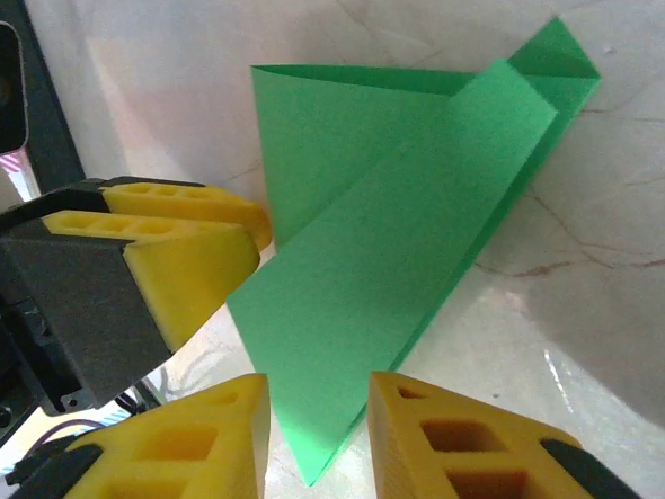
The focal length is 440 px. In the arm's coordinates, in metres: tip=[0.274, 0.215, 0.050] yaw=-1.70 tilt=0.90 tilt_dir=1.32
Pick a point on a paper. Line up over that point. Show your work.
Paper: at (397, 167)
Where the gripper would land: (423, 335)
Error right in the image ≈ -0.004 m
Error up in the image ≈ 0.044 m
Image right, in the arm's axes = (cos(yaw), sin(yaw)) = (cos(-1.70), sin(-1.70)) = (-0.129, -0.992)
Image up, in the arm's axes = (-sin(yaw), cos(yaw)) = (0.992, -0.129)
Move = error right × image right + error up × image up = -0.004 × (-0.129, -0.992) + 0.044 × (0.992, -0.129) = (0.044, -0.002) m
New position = tip + move = (0.274, 0.215) + (0.044, -0.002) = (0.318, 0.213) m
Length of the move = √(0.044² + (-0.002)²) = 0.044 m
Already lined up (within 0.02 m)? 0.044 ≥ 0.02, so no
